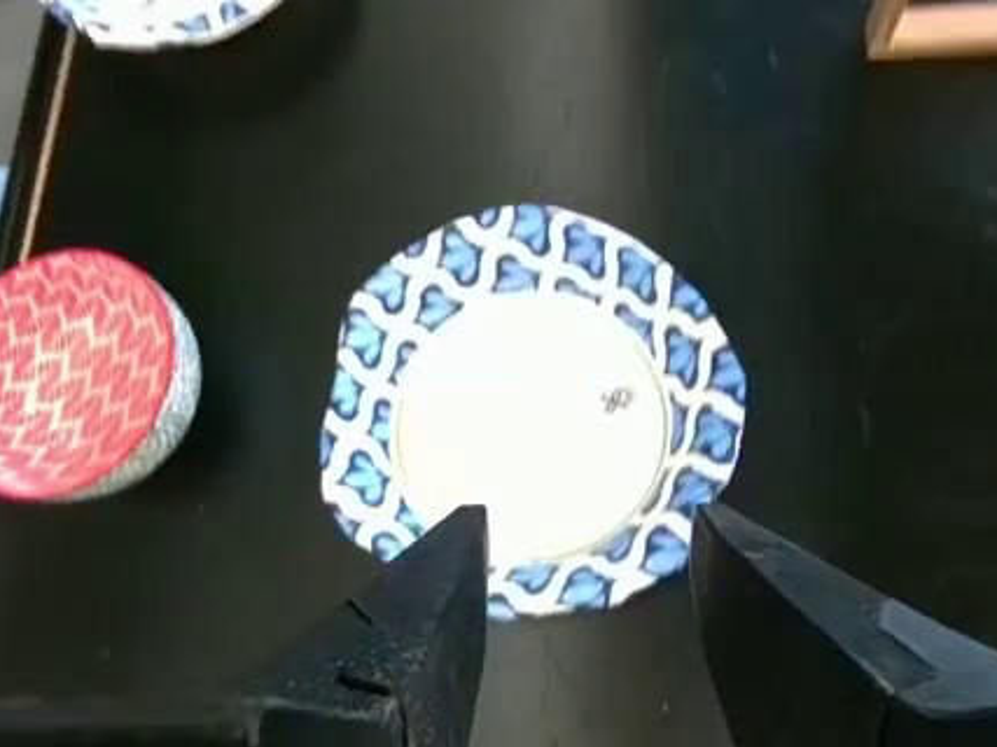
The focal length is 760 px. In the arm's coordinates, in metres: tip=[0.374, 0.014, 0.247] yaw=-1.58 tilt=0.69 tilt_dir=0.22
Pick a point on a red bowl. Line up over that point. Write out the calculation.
Red bowl: pixel (59, 372)
Going straight down, the gripper lands at: (661, 624)
Error right in the image ≈ -0.271 m
Error up in the image ≈ 0.110 m
Image right, in the arm's axes = (cos(yaw), sin(yaw)) = (cos(-1.58), sin(-1.58)) = (-0.009, -1.000)
Image up, in the arm's axes = (-sin(yaw), cos(yaw)) = (1.000, -0.009)
Move = error right · image right + error up · image up = -0.271 · (-0.009, -1.000) + 0.110 · (1.000, -0.009) = (0.112, 0.270) m
New position = tip + move = (0.374, 0.014) + (0.112, 0.270) = (0.486, 0.284) m
Distance to move = √(0.112² + 0.270²) = 0.292 m
Already lined up (within 0.02 m)? 0.292 ≥ 0.02, so no
